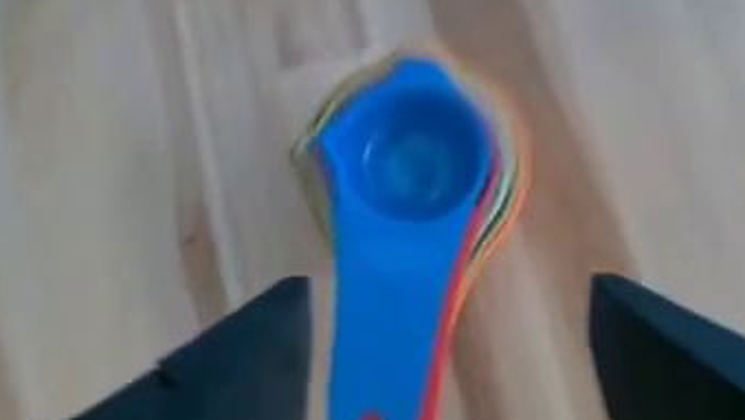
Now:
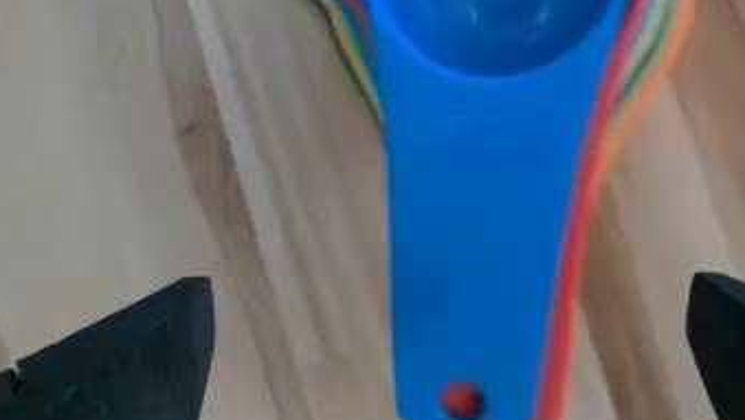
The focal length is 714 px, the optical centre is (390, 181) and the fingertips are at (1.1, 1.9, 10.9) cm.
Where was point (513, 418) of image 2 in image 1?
out of view
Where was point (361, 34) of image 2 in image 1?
[330, 191]
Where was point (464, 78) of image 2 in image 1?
[389, 222]
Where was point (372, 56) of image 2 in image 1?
[335, 206]
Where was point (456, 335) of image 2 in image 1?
[371, 380]
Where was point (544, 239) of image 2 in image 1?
[429, 321]
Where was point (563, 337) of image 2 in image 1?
[436, 386]
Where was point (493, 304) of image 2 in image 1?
[396, 361]
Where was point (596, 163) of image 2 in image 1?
[461, 283]
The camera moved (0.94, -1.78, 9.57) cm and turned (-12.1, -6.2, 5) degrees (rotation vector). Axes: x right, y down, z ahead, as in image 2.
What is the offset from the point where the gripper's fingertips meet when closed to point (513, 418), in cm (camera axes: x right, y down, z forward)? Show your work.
In image 1: out of view, so can't triangulate
Estimated depth: about 15.0 cm
Right of the camera = (x - centre x) * depth / focal length = (513 - 390) * 15.0 / 714 = 2.6 cm
Down from the camera = (y - centre y) * depth / focal length = (418 - 181) * 15.0 / 714 = 5.0 cm
From the fingertips = (right, down, depth) - fingertips = (2.6, 5.0, 15.0) - (1.1, 1.9, 10.9) = (1.5, 3.1, 4.1) cm
Would closing now pinch that exact spot? no
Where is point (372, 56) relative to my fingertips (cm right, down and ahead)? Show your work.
In image 1: (335, 206)
Lens distortion: small
Corrected for the turn = (335, 206) rotated by (12.1, 6.2, -5) degrees = (408, 55)
Disparity in x = 408 - 372 = 36 px
Pixels from centre = 408 - 390 = 18 px
Depth = (focal length * move right - pixels from centre * move ahead) / disparity = (714 * 0.94 - 18 * 9.57) / 36 = (671.16 - 172.26) / 36 = 498.9 / 36 = 13.9 cm
Right of the camera = (x - centre x) * depth / focal length = (372 - 390) * 13.9 / 714 = -0.4 cm
Down from the camera = (y - centre y) * depth / focal length = (56 - 181) * 13.9 / 714 = -2.4 cm
From the fingertips = (right, down, depth) - fingertips = (-0.4, -2.4, 13.9) - (1.1, 1.9, 10.9) = (-1.5, -4.3, 3.0) cm
Would closing now pinch that exact spot? no
